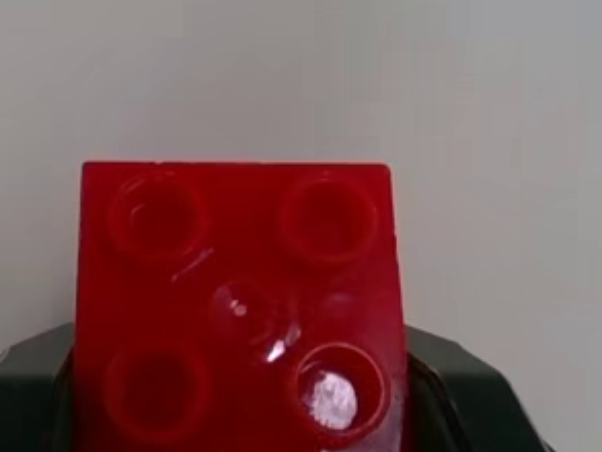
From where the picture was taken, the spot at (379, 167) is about 8.5 cm away.
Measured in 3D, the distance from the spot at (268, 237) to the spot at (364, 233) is 1.0 cm.
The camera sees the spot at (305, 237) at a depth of 8.1 cm.
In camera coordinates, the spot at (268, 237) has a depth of 8.1 cm.
